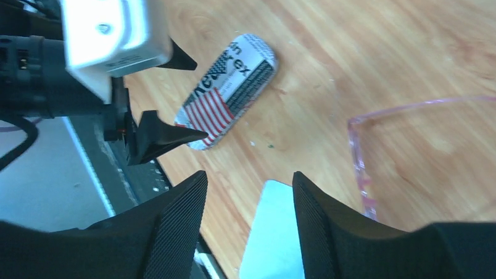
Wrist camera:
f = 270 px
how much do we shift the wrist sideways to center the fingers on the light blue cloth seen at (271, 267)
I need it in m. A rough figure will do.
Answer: right: 0.02
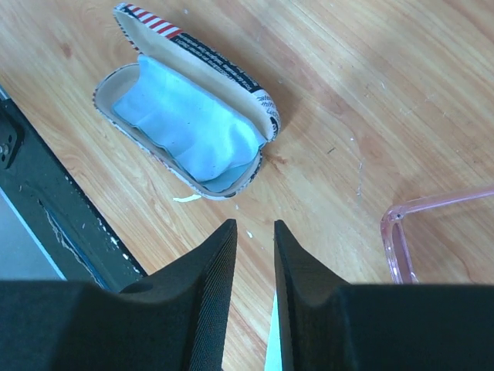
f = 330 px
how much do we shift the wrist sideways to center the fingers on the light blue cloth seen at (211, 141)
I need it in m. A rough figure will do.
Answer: left: 0.04
